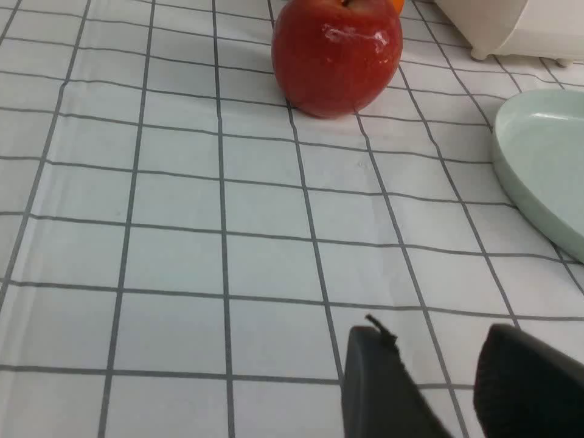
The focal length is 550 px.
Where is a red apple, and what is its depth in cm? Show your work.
Position in the image: (337, 35)
Edge pixels: (272, 58), (399, 58)
Size in the image = 399 - 272 = 127 px
Physical size: about 7.1 cm
Depth = focal length * physical size / size in the image = 550 * 7.1 / 127 = 30.7 cm
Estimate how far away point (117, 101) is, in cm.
31.3
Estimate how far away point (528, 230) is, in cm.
29.9
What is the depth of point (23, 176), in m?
0.258
